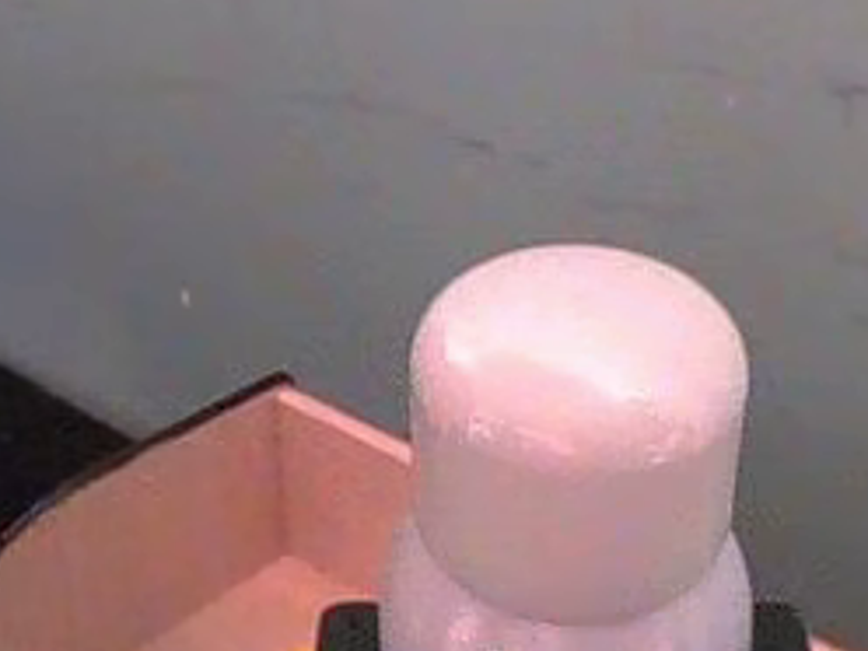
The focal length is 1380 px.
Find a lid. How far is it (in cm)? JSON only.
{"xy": [579, 369], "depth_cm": 12.7}
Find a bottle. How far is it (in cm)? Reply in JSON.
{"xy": [568, 596], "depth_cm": 13.2}
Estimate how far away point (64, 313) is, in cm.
62.1
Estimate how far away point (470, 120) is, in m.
0.422
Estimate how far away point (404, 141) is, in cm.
44.4
